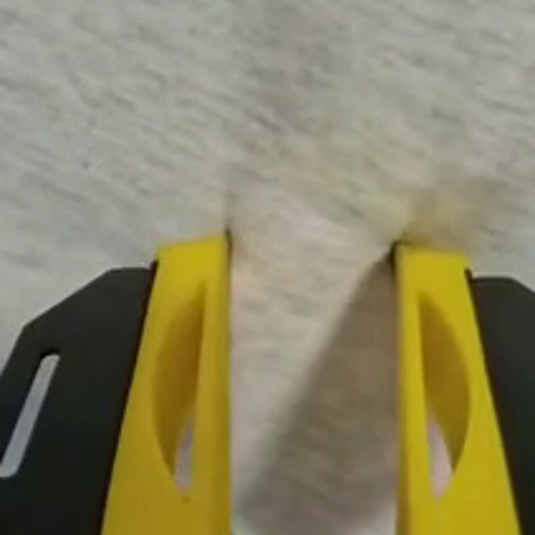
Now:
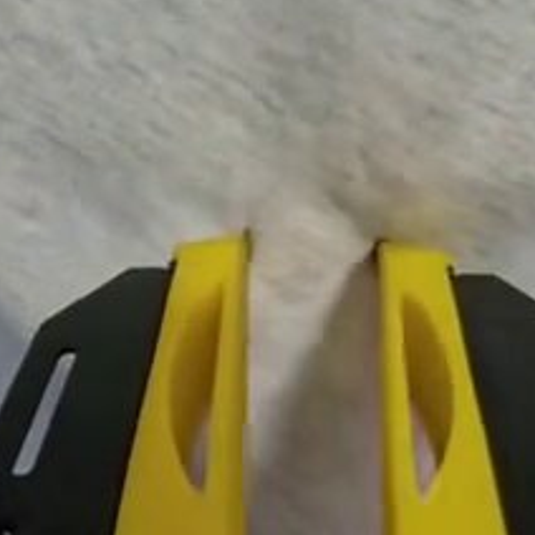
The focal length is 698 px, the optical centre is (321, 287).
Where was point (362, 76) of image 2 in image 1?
[361, 86]
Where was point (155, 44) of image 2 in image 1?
[139, 74]
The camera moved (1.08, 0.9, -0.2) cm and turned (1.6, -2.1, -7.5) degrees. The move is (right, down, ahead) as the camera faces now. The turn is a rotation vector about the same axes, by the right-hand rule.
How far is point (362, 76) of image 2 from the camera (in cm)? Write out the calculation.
Same point in image 1: (361, 86)
Lens distortion: small
Without the rotation = (361, 86) rotated by (-1.6, 2.1, 7.5) degrees = (411, 115)
Parallax in x = 411 - 362 = 49 px
Pixels from centre = 411 - 321 = 90 px
Depth = (focal length × move right - pixels from centre × move ahead) / parallax = (698 × 1.08 - 90 × (-0.2)) / 49 = (753.84 - (-18)) / 49 = 771.84 / 49 = 15.8 cm
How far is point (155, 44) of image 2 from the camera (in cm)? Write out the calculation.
Same point in image 1: (139, 74)
Lens distortion: too large to triangulate
Depth by eye ≈ 17.1 cm
